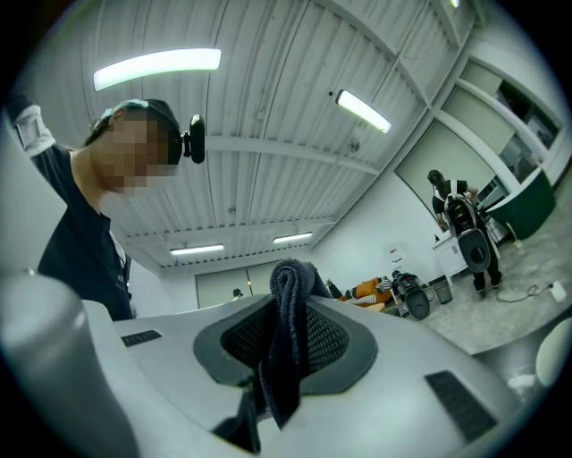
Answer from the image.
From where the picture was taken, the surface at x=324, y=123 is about 1658 millimeters away.
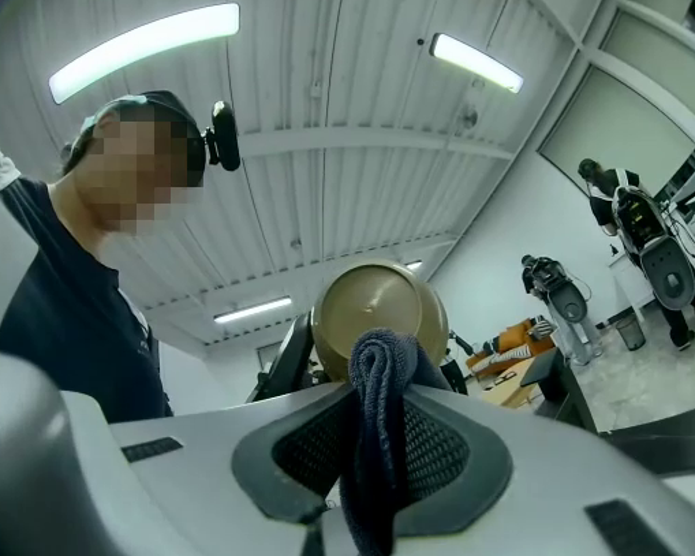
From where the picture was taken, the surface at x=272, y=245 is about 2586 millimeters away.
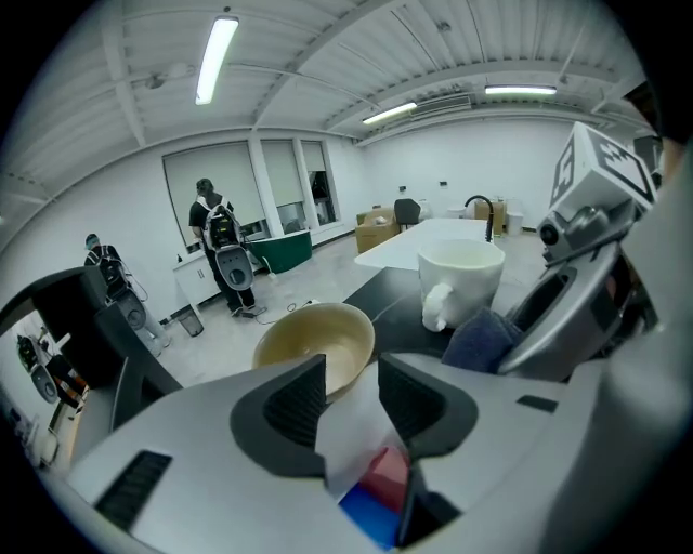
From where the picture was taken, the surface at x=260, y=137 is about 2402 millimeters away.
